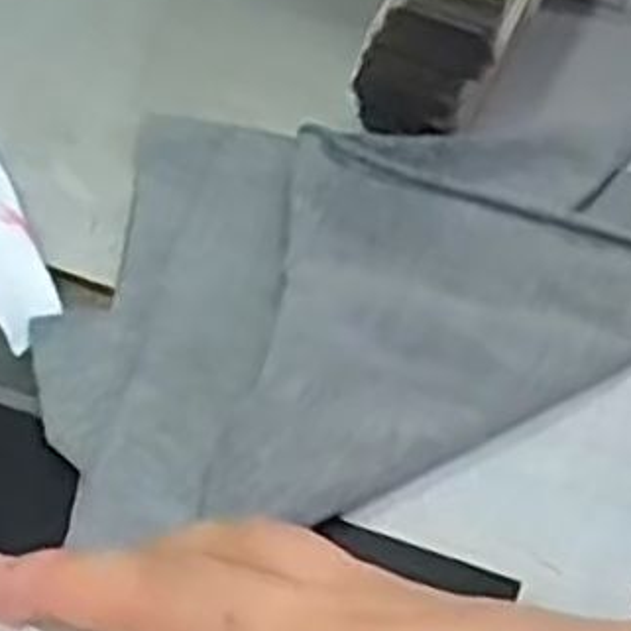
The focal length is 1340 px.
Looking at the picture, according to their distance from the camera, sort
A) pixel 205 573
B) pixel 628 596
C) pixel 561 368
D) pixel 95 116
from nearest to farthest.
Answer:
1. pixel 205 573
2. pixel 628 596
3. pixel 561 368
4. pixel 95 116

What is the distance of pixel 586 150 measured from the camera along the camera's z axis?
44.8cm

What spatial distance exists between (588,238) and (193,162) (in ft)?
0.41

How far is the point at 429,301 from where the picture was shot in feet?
1.26

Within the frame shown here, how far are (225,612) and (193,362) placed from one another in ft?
0.38

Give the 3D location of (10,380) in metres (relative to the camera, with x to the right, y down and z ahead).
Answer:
(-0.085, 0.018, 0.367)

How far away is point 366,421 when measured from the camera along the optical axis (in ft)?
1.17

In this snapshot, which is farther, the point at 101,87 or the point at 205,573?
the point at 101,87

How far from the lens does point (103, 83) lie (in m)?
0.46

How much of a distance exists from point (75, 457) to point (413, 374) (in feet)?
0.31

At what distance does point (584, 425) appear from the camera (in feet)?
1.24

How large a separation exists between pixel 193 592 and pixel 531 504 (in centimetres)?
12.0

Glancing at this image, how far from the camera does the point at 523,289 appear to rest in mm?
404

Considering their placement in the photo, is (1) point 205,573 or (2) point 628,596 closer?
(1) point 205,573

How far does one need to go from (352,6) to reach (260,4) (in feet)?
0.11

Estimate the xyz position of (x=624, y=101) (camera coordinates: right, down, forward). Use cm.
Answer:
(11.0, -7.6, 51.0)

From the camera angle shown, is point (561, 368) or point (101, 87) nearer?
point (561, 368)

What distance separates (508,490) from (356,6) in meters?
0.22

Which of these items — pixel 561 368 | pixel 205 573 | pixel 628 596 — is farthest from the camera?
pixel 561 368

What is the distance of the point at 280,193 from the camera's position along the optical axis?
422 millimetres

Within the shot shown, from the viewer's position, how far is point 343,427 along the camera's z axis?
353 millimetres

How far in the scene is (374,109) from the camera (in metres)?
0.44

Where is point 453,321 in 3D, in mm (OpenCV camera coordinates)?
(38, 2, 384)
